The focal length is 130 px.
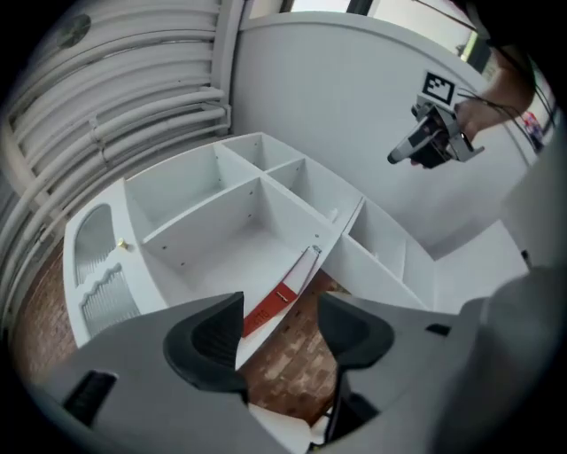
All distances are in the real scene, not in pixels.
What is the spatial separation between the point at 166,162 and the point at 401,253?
38.10 inches

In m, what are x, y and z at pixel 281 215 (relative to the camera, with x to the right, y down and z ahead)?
(-0.006, -0.040, 0.474)

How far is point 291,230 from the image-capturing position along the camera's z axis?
0.485 m

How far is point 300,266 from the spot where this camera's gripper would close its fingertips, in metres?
0.152

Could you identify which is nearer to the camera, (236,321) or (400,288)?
(236,321)

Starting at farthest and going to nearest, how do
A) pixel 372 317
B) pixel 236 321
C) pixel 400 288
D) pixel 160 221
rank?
pixel 160 221 → pixel 400 288 → pixel 236 321 → pixel 372 317

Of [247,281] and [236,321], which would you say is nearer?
[236,321]

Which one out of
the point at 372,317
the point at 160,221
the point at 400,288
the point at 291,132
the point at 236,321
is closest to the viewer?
the point at 372,317

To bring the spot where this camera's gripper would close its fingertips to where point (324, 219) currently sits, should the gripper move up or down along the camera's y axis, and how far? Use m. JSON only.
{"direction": "up", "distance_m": 0.073}

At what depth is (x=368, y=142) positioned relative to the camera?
619mm

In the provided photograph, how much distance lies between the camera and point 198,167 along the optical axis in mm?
518

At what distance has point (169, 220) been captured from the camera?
501 millimetres

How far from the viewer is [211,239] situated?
0.447 metres

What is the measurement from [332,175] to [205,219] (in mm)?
536

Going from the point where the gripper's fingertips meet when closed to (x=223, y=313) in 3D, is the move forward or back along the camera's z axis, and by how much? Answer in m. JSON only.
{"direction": "back", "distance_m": 0.046}

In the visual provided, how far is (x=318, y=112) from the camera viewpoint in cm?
69.0

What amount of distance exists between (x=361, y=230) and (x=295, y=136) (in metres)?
0.804

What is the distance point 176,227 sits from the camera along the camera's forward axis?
0.945ft

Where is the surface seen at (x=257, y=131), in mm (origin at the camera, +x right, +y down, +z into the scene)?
(-236, -873, 1072)

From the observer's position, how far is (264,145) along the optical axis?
69.6 cm

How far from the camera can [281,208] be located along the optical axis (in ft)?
1.490

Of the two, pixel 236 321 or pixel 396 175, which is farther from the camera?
pixel 396 175

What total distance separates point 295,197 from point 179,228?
1.119 ft

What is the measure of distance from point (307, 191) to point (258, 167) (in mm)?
380

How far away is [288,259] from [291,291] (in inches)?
14.27

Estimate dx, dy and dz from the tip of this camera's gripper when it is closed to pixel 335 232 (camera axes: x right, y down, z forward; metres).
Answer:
(0.140, -0.035, 0.253)

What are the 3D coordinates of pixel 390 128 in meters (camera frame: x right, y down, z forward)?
(0.568, -0.520, 0.498)
